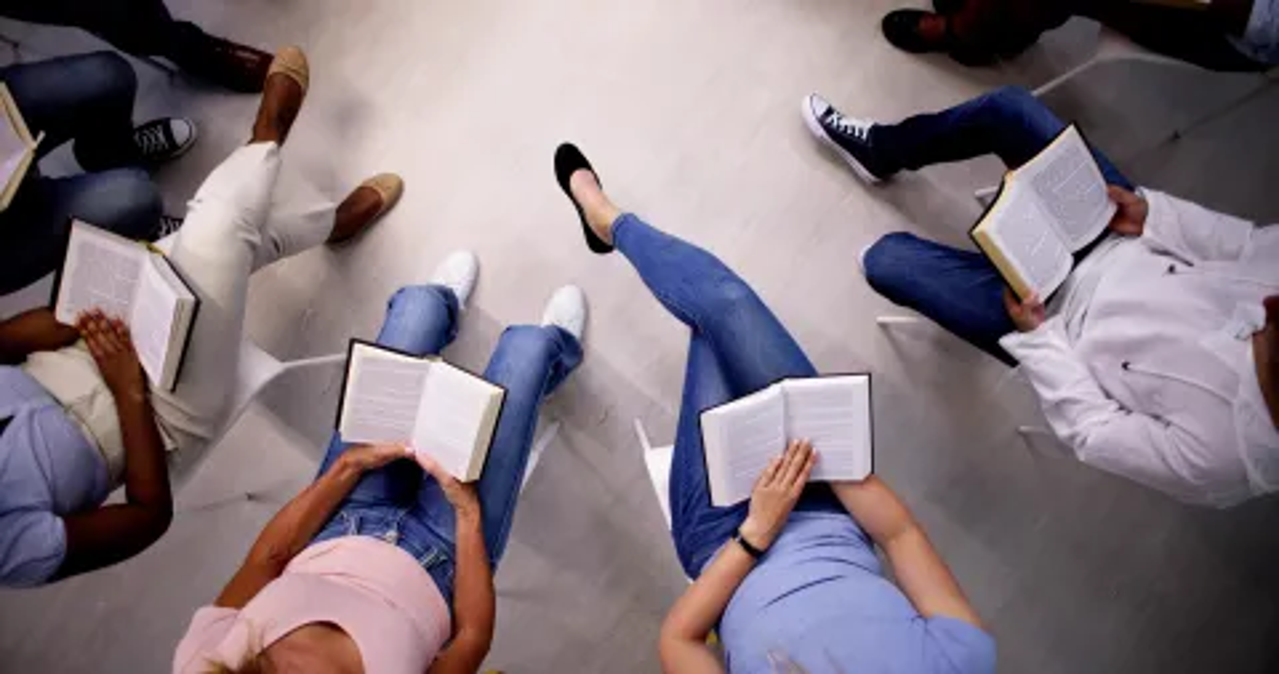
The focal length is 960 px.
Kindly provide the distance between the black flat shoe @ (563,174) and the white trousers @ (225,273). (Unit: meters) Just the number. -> 0.72
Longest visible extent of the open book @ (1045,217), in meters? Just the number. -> 0.28
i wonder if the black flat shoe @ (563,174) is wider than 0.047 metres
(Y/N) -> Y
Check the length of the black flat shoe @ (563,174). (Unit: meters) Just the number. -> 0.24
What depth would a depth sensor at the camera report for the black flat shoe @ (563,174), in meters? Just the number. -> 2.03
